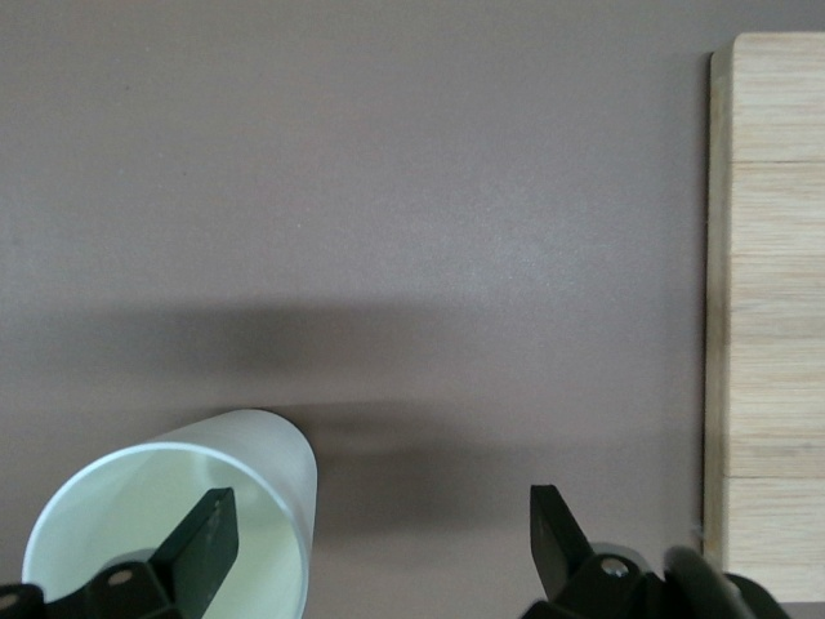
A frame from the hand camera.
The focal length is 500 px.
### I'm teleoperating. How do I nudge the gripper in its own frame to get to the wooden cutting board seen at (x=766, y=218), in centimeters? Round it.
right 16 centimeters, up 9 centimeters, forward 5 centimeters

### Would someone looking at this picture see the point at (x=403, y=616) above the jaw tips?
no

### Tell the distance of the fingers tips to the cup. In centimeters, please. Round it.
approximately 9 centimeters

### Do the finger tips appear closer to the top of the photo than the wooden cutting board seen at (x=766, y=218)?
no

